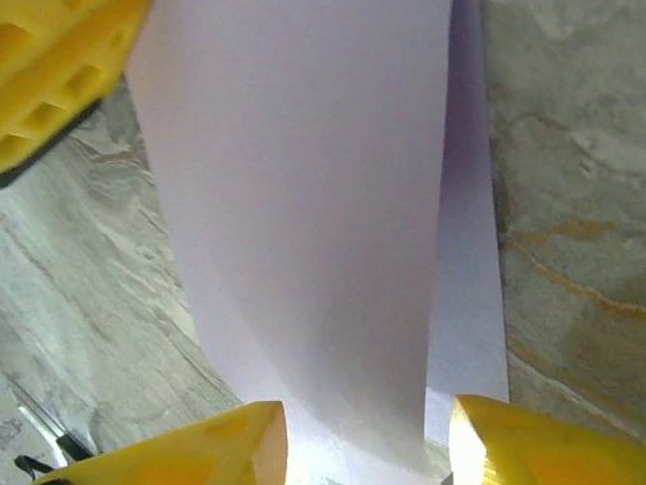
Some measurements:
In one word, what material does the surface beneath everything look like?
Stone
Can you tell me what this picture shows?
A pale, folded sheet of paper lies on a grey-green veined surface, with yellow gripper fingers reaching in at the bottom and another yellow object in the top left corner.
Which is farther away in this picture, the spot at (x=15, y=15) or the spot at (x=324, y=457)?
the spot at (x=324, y=457)
What's the z-distance of the paper at (x=297, y=168) from the camera?
roughly 104 mm
How much farther into the scene does the spot at (x=363, y=363) lie than the spot at (x=580, y=274)?
roughly 45 mm
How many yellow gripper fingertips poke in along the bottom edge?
Two fingertips
